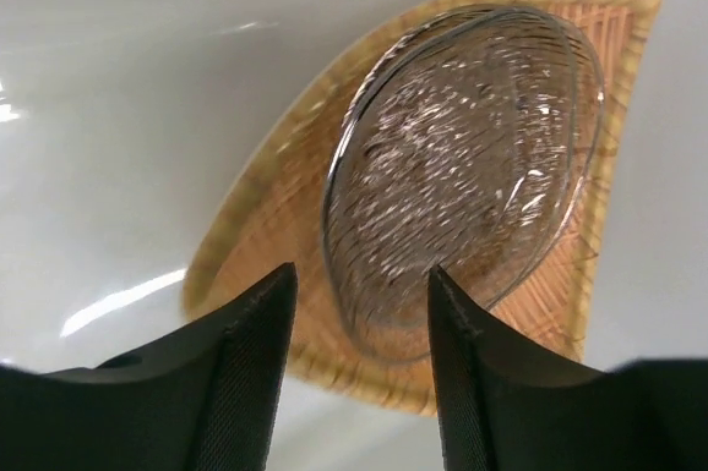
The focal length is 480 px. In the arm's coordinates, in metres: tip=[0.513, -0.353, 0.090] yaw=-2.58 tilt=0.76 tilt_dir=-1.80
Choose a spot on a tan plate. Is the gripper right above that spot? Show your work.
Tan plate: pixel (617, 89)
Where the gripper would land: (302, 227)
Offset right in the image ≈ 0.163 m
Offset up in the image ≈ 0.043 m
Image right, in the arm's axes = (cos(yaw), sin(yaw)) = (cos(-2.58), sin(-2.58)) = (-0.846, -0.533)
Image up, in the arm's axes = (-sin(yaw), cos(yaw)) = (0.533, -0.846)
Move = offset right × image right + offset up × image up = 0.163 × (-0.846, -0.533) + 0.043 × (0.533, -0.846) = (-0.115, -0.123) m
Goal = tip + move = (0.513, -0.353) + (-0.115, -0.123) = (0.398, -0.476) m
Distance to move = √((-0.115)² + (-0.123)²) = 0.168 m
Lined up (within 0.02 m)? 0.168 ≥ 0.02, so no
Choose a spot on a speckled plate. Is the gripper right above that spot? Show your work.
Speckled plate: pixel (464, 163)
Where the gripper would land: (302, 227)
Offset right in the image ≈ 0.076 m
Offset up in the image ≈ 0.015 m
Image right, in the arm's axes = (cos(yaw), sin(yaw)) = (cos(-2.58), sin(-2.58)) = (-0.846, -0.533)
Image up, in the arm's axes = (-sin(yaw), cos(yaw)) = (0.533, -0.846)
Move = offset right × image right + offset up × image up = 0.076 × (-0.846, -0.533) + 0.015 × (0.533, -0.846) = (-0.056, -0.053) m
Goal = tip + move = (0.513, -0.353) + (-0.056, -0.053) = (0.457, -0.406) m
Distance to move = √((-0.056)² + (-0.053)²) = 0.077 m
Lined up (within 0.02 m)? 0.077 ≥ 0.02, so no
